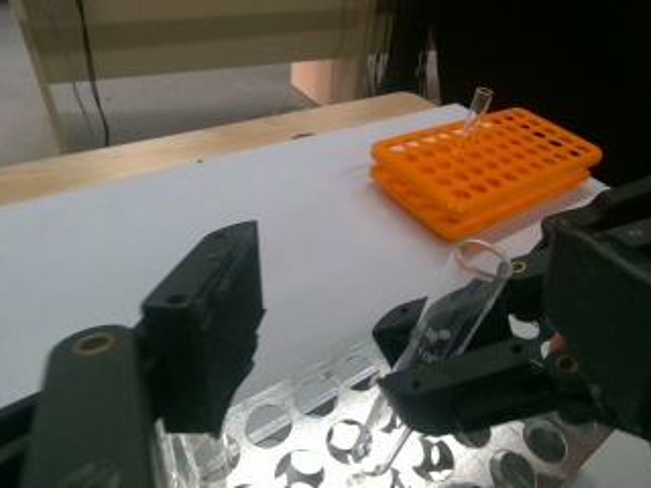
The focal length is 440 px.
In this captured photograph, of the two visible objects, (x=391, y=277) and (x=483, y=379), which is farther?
(x=391, y=277)

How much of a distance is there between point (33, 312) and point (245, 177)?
21.4cm

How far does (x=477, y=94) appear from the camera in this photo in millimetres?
376

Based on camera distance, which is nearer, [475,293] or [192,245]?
[475,293]

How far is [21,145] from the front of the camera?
69.09 inches

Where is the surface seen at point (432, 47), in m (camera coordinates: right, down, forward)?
(0.379, -0.695, 1.529)

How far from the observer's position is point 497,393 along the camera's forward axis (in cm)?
10.9

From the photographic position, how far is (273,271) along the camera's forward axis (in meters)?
0.351

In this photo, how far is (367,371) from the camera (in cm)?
20.2

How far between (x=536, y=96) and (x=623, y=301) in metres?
1.306

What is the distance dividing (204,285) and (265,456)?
0.117 metres

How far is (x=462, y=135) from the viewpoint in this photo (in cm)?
45.1

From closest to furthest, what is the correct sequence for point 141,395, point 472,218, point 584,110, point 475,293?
point 141,395 < point 475,293 < point 472,218 < point 584,110

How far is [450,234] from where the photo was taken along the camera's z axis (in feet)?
1.254

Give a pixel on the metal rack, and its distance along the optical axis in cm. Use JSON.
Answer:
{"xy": [334, 436], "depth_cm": 17.8}

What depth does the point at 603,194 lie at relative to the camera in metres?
0.137

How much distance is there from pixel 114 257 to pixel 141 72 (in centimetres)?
131.2

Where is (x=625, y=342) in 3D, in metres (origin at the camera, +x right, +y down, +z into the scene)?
(0.049, 0.016, 0.069)
